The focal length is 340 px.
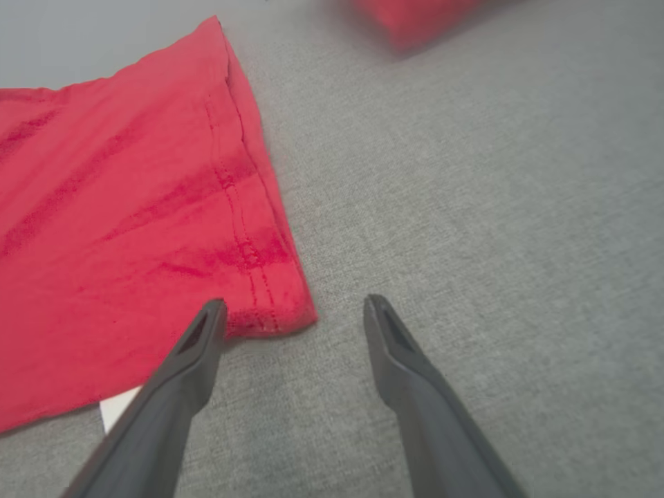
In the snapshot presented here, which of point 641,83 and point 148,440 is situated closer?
point 148,440

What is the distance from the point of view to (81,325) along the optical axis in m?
0.13

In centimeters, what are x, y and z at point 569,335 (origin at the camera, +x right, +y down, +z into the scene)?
(6.6, 2.4, 10.1)

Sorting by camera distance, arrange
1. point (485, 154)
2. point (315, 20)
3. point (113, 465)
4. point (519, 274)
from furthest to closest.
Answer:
point (315, 20) > point (485, 154) > point (519, 274) > point (113, 465)

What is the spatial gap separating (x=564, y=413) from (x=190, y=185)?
161mm

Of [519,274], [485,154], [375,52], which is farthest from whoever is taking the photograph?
[375,52]

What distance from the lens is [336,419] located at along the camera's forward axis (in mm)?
96

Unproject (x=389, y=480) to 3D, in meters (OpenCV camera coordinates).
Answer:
(0.015, 0.061, 0.087)

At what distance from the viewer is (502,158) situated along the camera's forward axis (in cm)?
13.5

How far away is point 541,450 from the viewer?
3.44 inches

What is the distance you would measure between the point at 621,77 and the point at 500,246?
96 millimetres

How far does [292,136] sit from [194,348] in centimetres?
11.7

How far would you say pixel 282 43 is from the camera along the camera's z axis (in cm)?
23.0

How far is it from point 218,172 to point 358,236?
77mm

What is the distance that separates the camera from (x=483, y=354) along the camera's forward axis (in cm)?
10.1

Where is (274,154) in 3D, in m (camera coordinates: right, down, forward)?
(-0.027, -0.044, 0.161)

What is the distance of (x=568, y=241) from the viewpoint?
11.4 cm

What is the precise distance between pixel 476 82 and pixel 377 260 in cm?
9.9

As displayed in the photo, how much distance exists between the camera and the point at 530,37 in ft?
0.57

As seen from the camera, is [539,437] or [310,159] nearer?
[539,437]

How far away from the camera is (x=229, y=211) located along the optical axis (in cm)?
14.5

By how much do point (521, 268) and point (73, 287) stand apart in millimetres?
176
